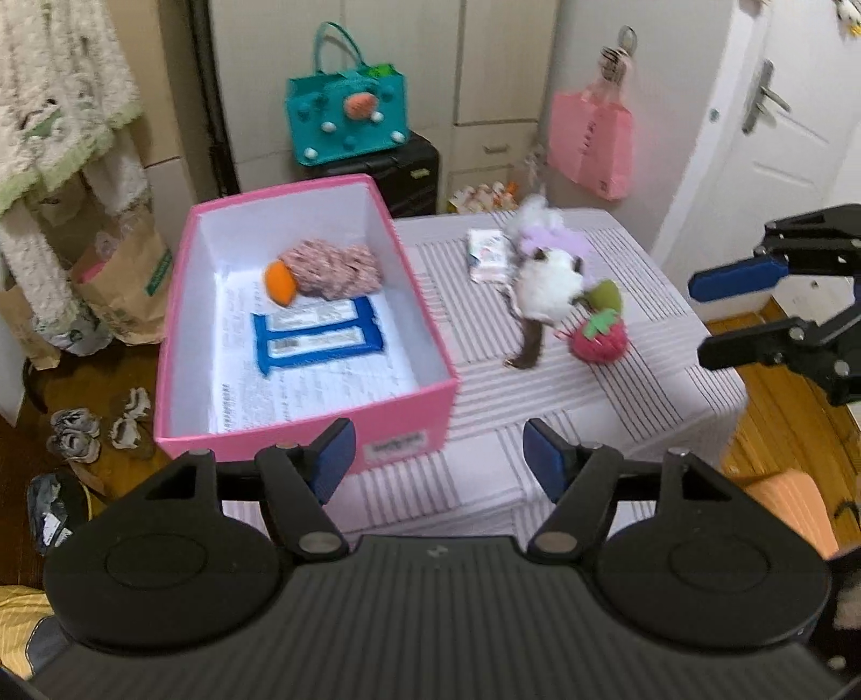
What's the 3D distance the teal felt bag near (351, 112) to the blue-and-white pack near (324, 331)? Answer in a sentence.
The 3D distance between the teal felt bag near (351, 112) and the blue-and-white pack near (324, 331) comes to 26.9 inches.

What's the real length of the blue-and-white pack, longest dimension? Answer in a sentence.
At full length, the blue-and-white pack measures close to 4.9 inches.

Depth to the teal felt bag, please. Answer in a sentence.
The z-distance from the camera to the teal felt bag is 32.6 inches.

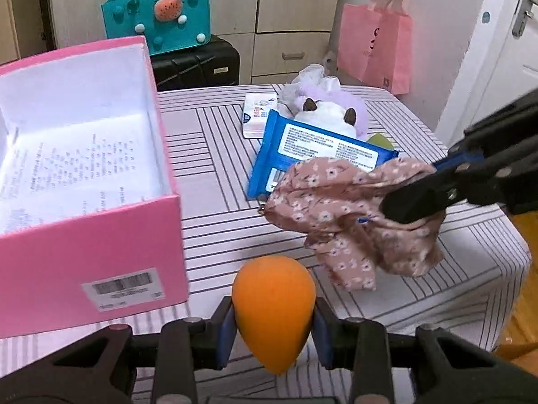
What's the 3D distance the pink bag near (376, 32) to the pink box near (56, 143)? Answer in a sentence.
The 3D distance between the pink bag near (376, 32) and the pink box near (56, 143) comes to 38.5 inches.

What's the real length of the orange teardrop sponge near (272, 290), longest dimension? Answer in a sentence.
At full length, the orange teardrop sponge near (272, 290) measures close to 2.0 inches.

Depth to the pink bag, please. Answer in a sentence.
The z-distance from the camera to the pink bag is 36.2 inches.

